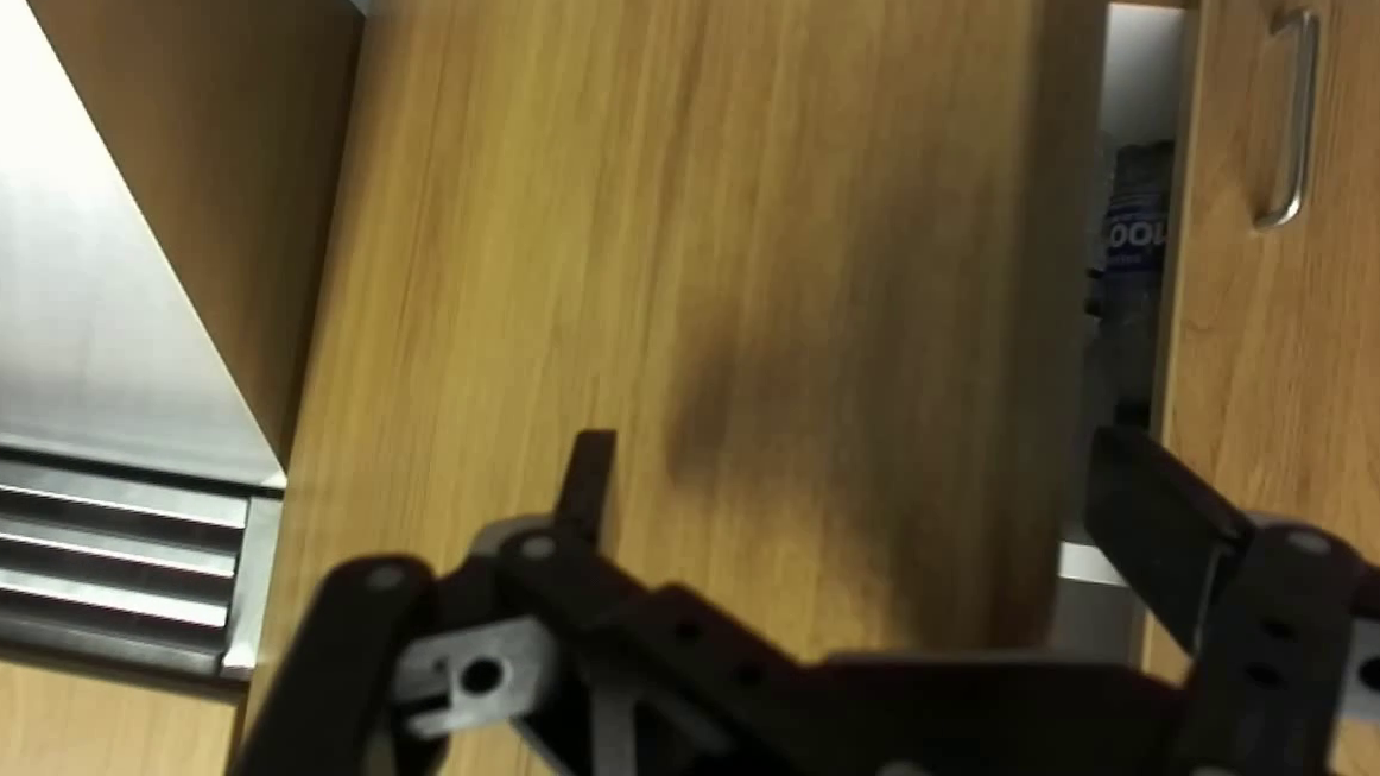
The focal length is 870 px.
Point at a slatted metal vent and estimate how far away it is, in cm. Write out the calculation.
Location: (102, 566)
Endpoints: (73, 653), (98, 471)
Size in the image = sqrt((98 - 73)^2 + (653 - 471)^2) = 184 px
Actual size ≈ 9.9 cm
Depth = focal length * actual size / size in the image = 870 * 9.9 / 184 = 46.8 cm
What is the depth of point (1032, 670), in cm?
9.4
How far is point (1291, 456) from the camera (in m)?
0.445
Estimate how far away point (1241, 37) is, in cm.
47.0
